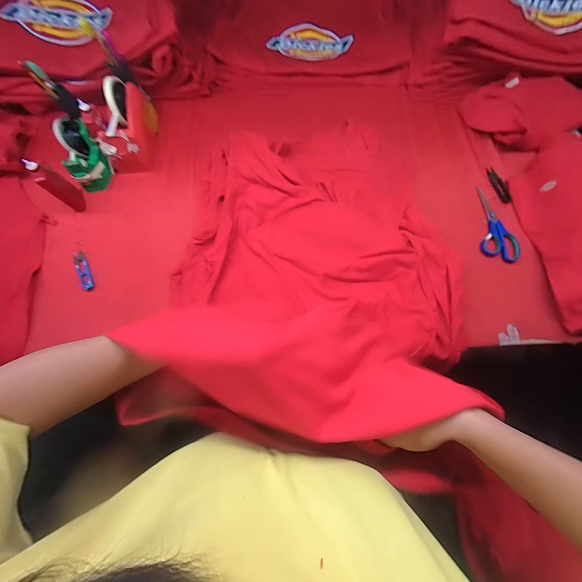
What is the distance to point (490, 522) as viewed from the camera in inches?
17.77

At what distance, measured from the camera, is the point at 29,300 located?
49.9 cm

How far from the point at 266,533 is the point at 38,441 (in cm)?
36.4

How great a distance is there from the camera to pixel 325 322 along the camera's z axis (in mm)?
331

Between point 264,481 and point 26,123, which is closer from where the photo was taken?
point 264,481

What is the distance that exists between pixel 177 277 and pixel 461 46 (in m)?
0.803

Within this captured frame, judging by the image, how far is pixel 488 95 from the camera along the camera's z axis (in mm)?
608

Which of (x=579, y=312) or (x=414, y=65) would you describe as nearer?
(x=579, y=312)

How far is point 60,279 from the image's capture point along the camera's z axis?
50.5 cm

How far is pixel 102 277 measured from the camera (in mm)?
530

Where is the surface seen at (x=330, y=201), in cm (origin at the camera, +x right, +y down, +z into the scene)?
(8.5, -19.2, 53.2)

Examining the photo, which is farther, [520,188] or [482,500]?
[520,188]

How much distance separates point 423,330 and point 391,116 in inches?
21.95

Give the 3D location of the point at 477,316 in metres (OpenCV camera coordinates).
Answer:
(0.353, 0.049, 0.470)

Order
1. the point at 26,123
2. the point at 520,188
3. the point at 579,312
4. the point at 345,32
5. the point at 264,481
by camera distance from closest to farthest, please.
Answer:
the point at 264,481 < the point at 579,312 < the point at 520,188 < the point at 26,123 < the point at 345,32

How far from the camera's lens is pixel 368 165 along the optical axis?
1.853ft

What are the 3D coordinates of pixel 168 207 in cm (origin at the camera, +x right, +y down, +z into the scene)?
(-28.4, -19.3, 57.3)

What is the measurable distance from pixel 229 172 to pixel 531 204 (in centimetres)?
65.6

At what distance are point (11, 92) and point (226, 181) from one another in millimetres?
593

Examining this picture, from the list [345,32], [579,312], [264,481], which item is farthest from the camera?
[345,32]

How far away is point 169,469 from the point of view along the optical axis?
0.699ft

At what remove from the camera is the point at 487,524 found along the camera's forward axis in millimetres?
453

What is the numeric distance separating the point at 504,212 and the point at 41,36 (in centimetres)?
112.1
